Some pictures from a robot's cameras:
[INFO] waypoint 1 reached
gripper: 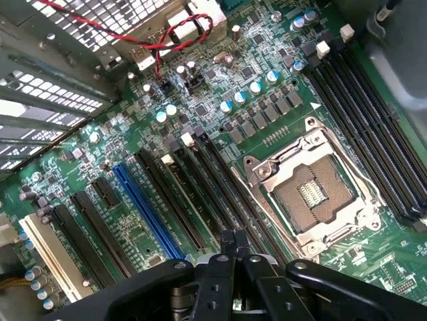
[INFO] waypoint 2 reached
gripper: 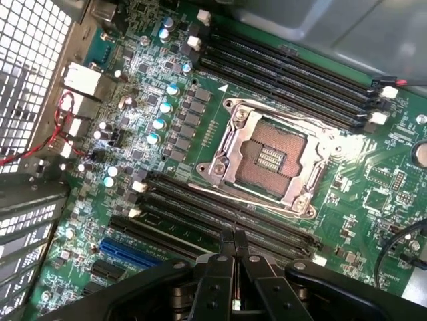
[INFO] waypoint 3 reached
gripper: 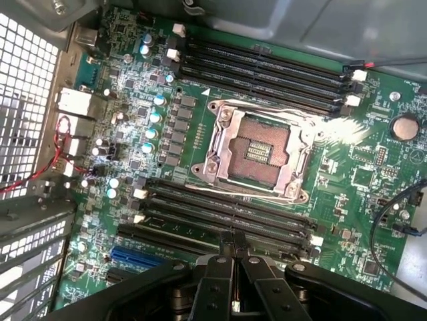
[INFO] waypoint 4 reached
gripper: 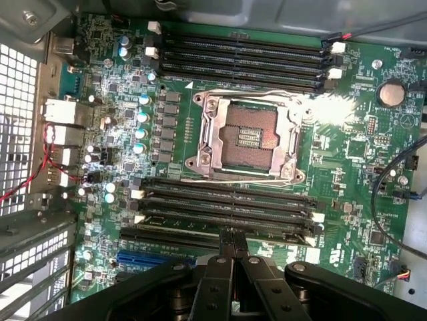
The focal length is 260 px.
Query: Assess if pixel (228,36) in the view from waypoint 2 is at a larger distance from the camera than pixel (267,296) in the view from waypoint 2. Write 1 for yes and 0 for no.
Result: 1
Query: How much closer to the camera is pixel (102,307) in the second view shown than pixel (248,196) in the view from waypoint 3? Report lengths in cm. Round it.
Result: 15 cm
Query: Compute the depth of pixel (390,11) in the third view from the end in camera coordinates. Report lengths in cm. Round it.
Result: about 14 cm
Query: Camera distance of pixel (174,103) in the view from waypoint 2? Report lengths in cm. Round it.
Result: about 21 cm
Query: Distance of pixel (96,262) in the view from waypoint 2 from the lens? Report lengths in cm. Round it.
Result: about 21 cm
